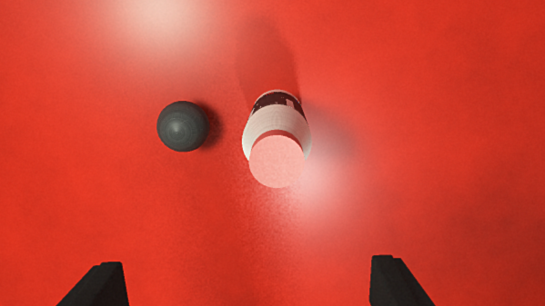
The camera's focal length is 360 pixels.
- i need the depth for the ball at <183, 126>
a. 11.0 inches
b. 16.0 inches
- a.
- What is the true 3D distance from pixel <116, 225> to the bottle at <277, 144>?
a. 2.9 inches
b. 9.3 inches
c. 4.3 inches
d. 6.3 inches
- b.
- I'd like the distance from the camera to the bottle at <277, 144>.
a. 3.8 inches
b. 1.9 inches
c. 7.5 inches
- c.
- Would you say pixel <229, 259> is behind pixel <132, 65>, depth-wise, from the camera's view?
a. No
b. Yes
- b.
